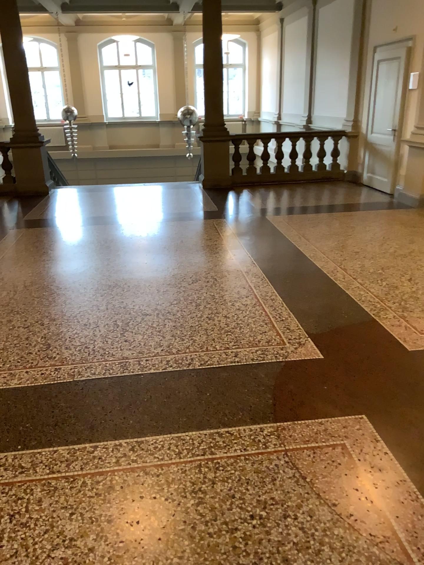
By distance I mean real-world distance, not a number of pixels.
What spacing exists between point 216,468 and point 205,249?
10.3ft

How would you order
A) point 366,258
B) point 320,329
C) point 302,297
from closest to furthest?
point 320,329
point 302,297
point 366,258

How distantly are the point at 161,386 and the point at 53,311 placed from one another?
54.3 inches

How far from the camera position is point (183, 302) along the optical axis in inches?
145

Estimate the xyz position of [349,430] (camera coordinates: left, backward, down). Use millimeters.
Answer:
(-654, -2227, 731)

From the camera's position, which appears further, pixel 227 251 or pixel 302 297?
pixel 227 251

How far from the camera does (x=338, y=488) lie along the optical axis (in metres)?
1.90

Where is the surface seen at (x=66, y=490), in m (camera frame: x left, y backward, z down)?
(0.59, -1.92, 0.87)

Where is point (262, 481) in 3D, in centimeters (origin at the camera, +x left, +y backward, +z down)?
(-21, -194, 85)

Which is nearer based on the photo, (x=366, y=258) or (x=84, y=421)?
(x=84, y=421)

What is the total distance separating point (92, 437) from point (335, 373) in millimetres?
1378

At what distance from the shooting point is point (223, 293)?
384 cm

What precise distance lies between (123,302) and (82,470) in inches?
70.9

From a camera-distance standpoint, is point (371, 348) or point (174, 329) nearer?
point (371, 348)

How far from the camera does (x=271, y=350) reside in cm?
295

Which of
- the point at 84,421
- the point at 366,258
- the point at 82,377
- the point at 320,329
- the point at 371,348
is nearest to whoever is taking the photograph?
the point at 84,421

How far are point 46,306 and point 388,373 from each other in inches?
99.0

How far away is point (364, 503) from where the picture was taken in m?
1.83

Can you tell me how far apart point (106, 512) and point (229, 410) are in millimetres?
801

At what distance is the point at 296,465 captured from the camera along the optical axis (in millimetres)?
2020

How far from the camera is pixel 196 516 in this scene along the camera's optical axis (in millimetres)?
1782

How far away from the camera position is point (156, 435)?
7.31 feet

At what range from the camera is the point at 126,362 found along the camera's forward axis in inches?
112
